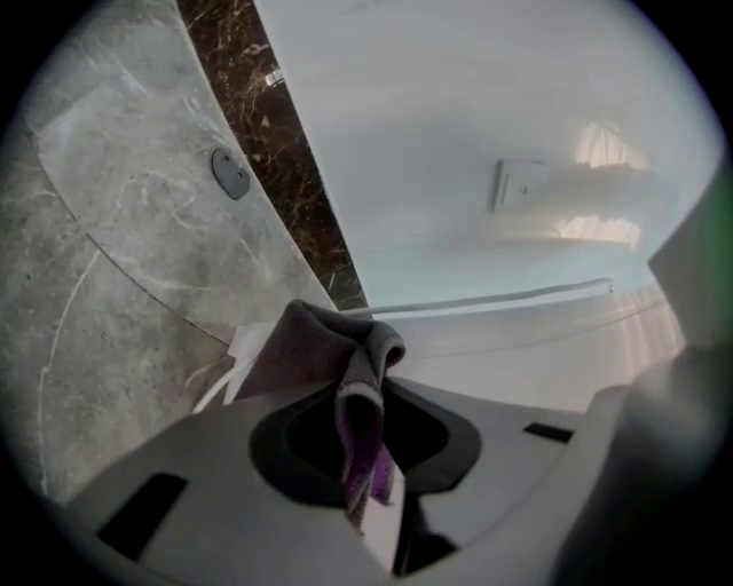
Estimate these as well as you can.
<question>Could you estimate how far point (x=269, y=216) is from the camera?</question>
<answer>Depth: 9.9 inches.</answer>
<question>Is the separation between point (x=313, y=260) and the camera under 6 inches?</question>
<answer>no</answer>
<question>What's the distance from my viewpoint to point (x=474, y=158)?</question>
<answer>Estimated at 6.9 inches.</answer>
<question>Tell me how far into the scene point (x=467, y=247) sits, measured from the camera.</question>
<answer>Close to 11.8 inches.</answer>
<question>Estimate the camera's range to point (x=462, y=181).</question>
<answer>Around 8.1 inches.</answer>
<question>Say the depth of point (x=427, y=258).</question>
<answer>Estimated at 13.1 inches.</answer>
